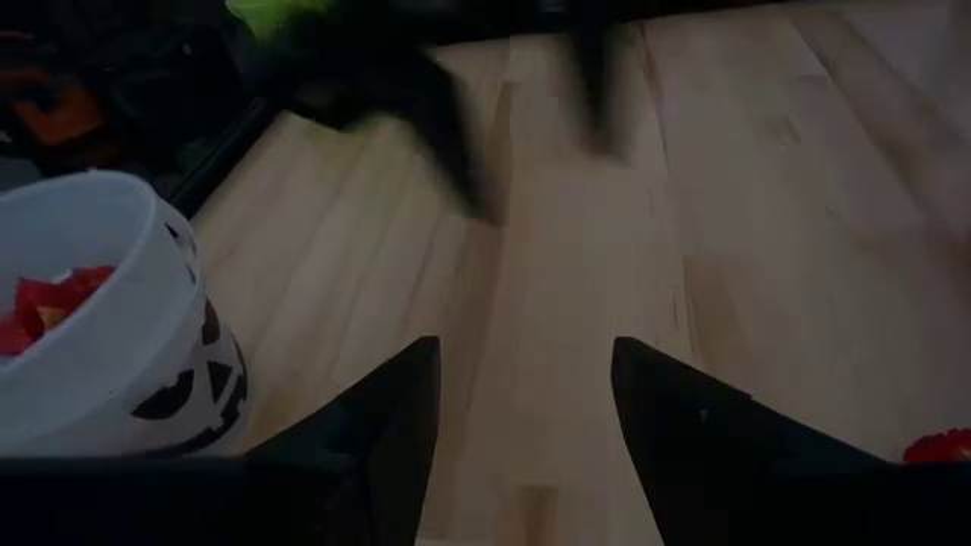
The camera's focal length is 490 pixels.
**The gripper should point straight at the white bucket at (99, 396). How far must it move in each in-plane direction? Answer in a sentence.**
To line the gripper up with the white bucket at (99, 396), it should move 0.154 m to the left and 0.047 m down.

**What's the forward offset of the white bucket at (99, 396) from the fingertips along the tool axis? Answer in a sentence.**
The along-axis distance from the fingertips to the white bucket at (99, 396) works out to 0.057 m.

